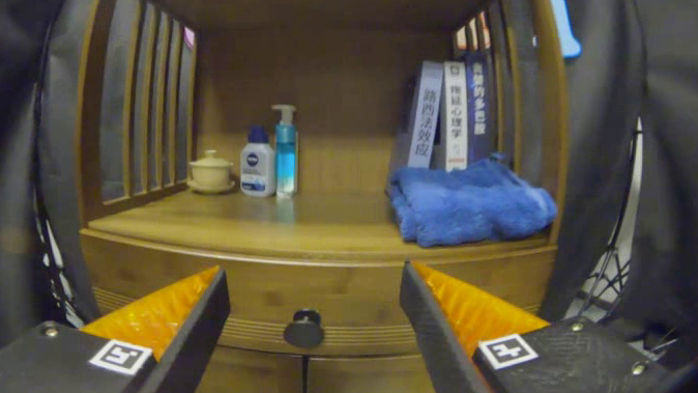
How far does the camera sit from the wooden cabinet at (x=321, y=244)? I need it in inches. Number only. 14.1
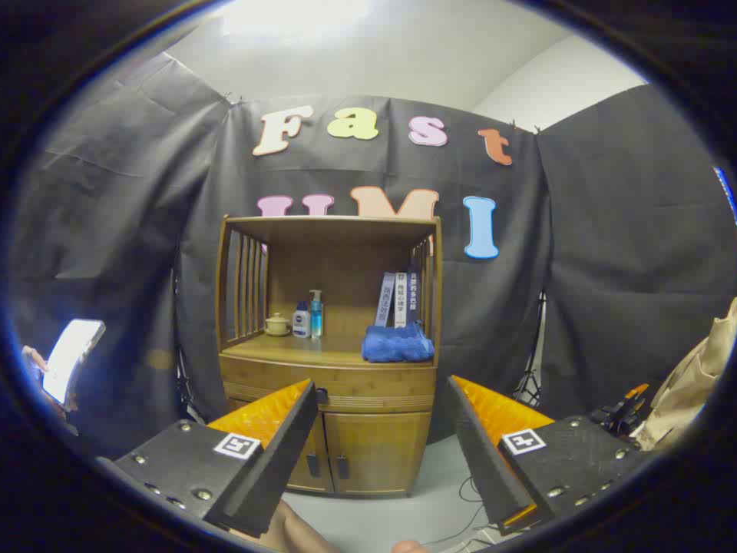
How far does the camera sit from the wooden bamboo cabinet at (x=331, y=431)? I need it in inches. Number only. 20.7
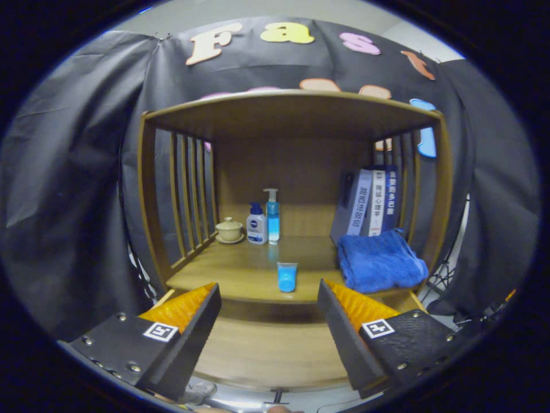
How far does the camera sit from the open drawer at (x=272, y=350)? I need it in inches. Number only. 10.6
